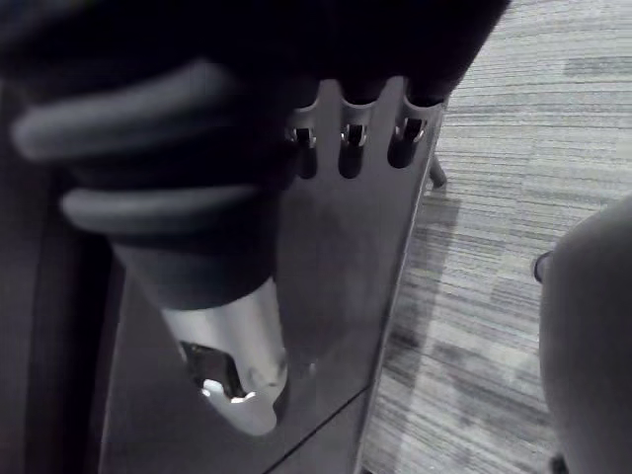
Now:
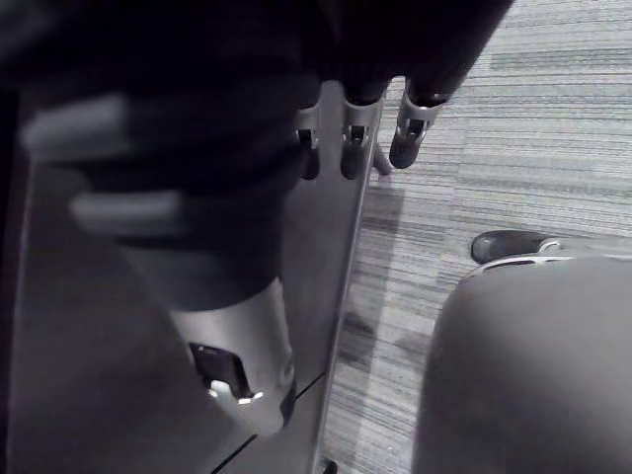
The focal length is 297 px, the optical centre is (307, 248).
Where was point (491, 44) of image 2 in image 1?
[564, 48]
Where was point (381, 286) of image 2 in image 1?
[430, 300]
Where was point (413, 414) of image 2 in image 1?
[459, 436]
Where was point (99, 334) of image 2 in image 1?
hidden
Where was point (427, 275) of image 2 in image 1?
[480, 291]
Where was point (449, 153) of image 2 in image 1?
[513, 163]
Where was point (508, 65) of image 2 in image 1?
[584, 71]
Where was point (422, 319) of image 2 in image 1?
[473, 337]
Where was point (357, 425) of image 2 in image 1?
[399, 440]
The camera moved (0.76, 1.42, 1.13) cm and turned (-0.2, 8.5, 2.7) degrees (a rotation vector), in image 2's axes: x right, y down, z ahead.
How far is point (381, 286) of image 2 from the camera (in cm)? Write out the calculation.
In image 1: (430, 300)
Lens distortion: small
Without the rotation = (430, 300) rotated by (0.2, -8.5, -2.7) degrees = (383, 292)
Parallax in y = 292 - 286 = 6 px, too small to triangulate
Depth by eye ~ 65.8 cm
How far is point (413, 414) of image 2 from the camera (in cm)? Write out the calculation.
In image 1: (459, 436)
Lens distortion: small
Without the rotation = (459, 436) rotated by (0.2, -8.5, -2.7) degrees = (415, 417)
Parallax in y = 417 - 414 = 3 px, too small to triangulate
Depth by eye ~ 61.5 cm
